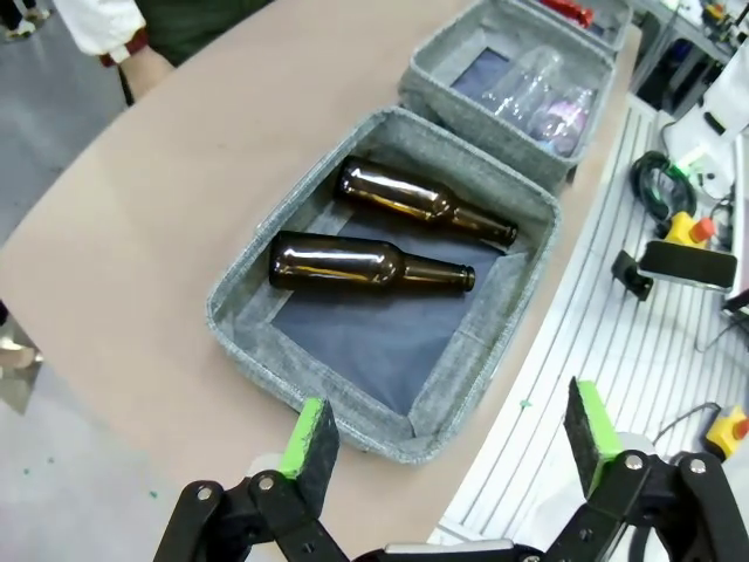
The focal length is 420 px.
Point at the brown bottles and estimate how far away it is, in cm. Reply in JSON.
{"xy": [369, 264], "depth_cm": 37.5}
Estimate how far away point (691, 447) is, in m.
0.530
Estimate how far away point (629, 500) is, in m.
0.075
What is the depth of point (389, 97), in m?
0.530
